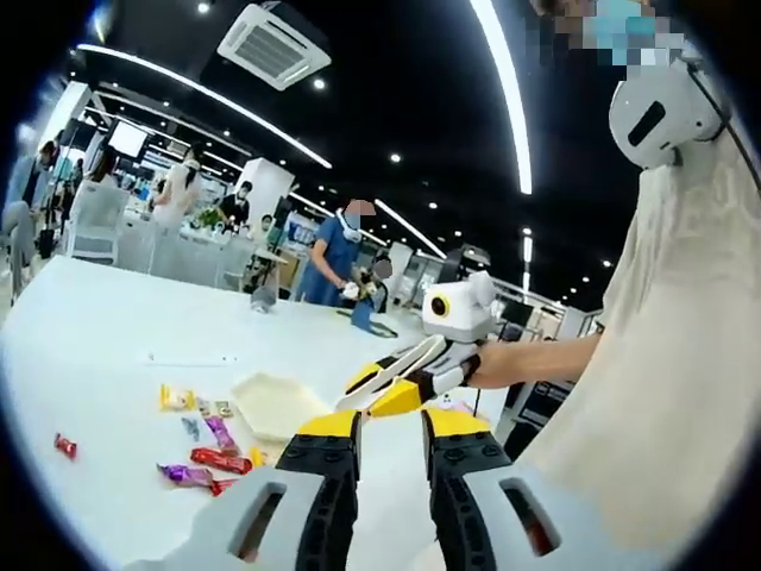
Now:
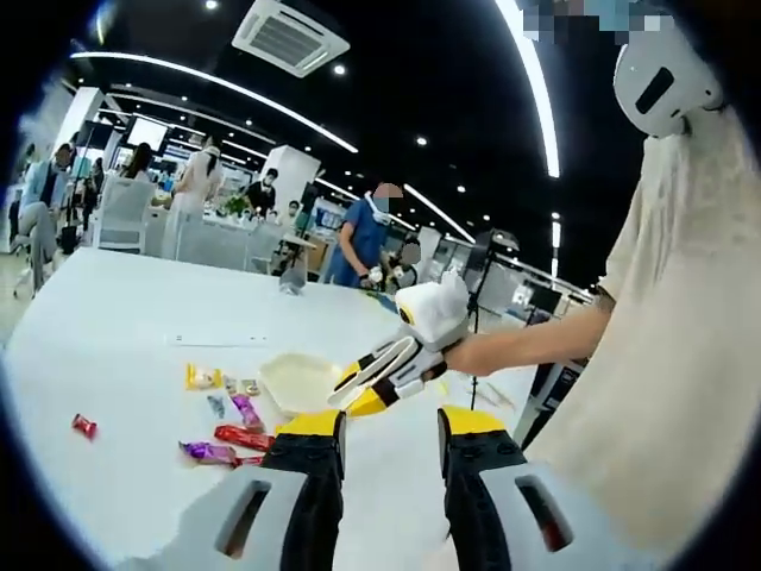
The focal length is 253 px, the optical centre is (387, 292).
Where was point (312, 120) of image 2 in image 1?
[288, 134]
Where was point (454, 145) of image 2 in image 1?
[428, 162]
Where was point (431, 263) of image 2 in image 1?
[401, 279]
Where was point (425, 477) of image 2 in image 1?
[400, 496]
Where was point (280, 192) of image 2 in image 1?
[253, 205]
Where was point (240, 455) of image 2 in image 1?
[217, 477]
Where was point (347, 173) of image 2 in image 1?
[321, 188]
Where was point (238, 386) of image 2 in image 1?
[211, 407]
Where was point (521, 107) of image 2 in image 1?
[496, 125]
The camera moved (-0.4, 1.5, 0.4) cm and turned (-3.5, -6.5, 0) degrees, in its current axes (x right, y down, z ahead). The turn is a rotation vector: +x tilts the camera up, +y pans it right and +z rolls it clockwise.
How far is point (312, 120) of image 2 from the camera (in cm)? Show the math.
Match in image 1: (288, 134)
Lens distortion: too large to triangulate
Depth by eye ≈ 317.8 cm
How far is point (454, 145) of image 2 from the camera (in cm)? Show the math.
Match in image 1: (428, 162)
Lens distortion: too large to triangulate
Depth by eye ≈ 309.1 cm
